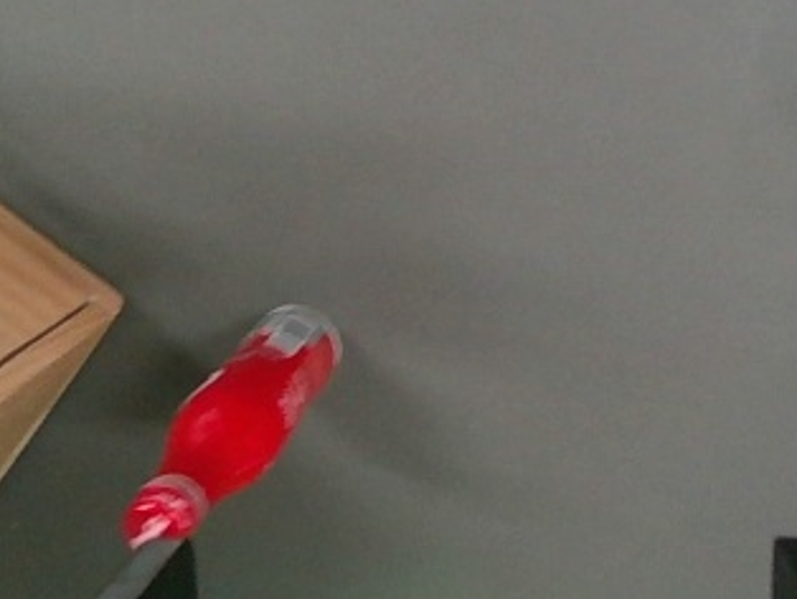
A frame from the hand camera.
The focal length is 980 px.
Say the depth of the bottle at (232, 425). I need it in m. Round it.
about 0.46 meters
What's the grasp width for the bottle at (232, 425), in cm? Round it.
about 5 centimeters
